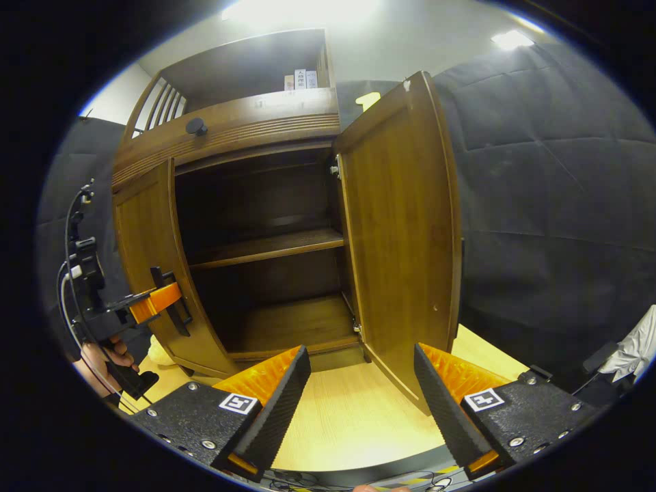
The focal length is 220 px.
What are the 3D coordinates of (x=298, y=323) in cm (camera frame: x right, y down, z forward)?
(-9.3, 25.6, 60.3)

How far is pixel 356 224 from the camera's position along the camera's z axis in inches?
13.88

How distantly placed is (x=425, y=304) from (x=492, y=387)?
0.461ft

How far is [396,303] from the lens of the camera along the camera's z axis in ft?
0.863

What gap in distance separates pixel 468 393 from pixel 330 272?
0.737m

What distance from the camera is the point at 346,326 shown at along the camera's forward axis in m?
0.553

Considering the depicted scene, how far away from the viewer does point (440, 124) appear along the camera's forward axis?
0.412ft

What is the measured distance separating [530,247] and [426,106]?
2.422 feet

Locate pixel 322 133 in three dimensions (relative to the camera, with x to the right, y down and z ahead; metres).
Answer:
(-0.018, -0.238, 0.360)

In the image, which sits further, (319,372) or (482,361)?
(319,372)

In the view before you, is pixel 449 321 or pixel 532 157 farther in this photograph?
pixel 532 157

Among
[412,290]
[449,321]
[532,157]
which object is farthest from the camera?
[532,157]

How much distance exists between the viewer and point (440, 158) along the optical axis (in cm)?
13.7

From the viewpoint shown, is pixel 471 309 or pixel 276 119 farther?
pixel 471 309

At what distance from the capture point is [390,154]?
7.99 inches

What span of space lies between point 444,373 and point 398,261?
163mm

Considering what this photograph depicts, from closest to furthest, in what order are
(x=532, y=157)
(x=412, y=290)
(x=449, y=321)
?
(x=449, y=321), (x=412, y=290), (x=532, y=157)

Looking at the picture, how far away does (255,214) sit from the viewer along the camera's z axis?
701 mm

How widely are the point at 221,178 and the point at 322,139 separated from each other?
0.377 m

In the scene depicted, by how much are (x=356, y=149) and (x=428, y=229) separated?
185 millimetres

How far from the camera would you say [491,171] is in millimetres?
630

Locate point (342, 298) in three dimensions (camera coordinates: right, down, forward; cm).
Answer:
(4.8, 20.6, 72.9)

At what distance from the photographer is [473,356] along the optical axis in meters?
0.397
